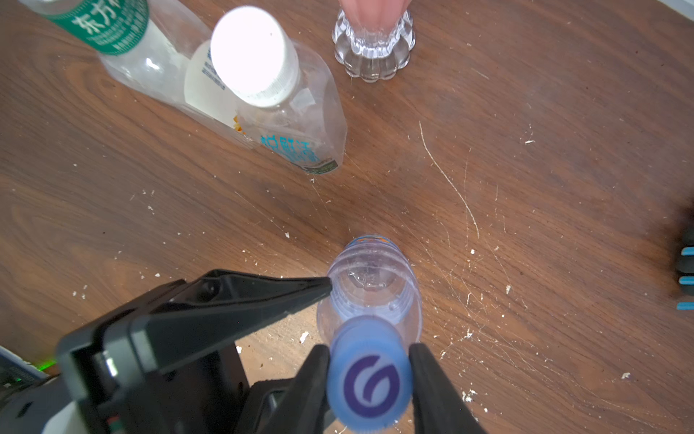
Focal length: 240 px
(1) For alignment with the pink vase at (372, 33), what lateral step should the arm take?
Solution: 0.010 m to the right.
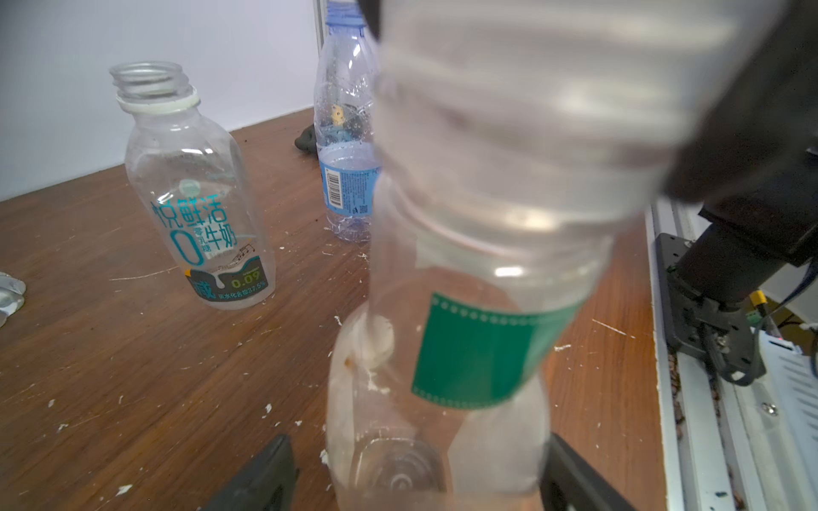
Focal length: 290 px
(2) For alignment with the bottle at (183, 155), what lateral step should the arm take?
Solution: 0.141 m to the left.
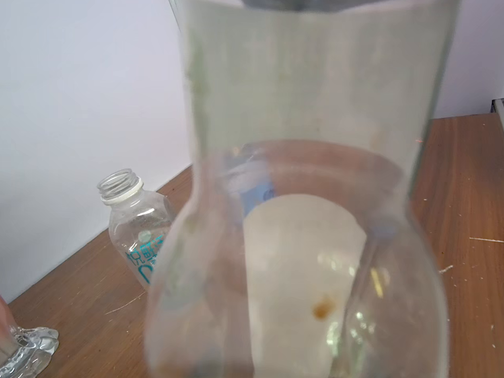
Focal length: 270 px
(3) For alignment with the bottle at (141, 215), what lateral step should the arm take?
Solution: 0.139 m to the left.
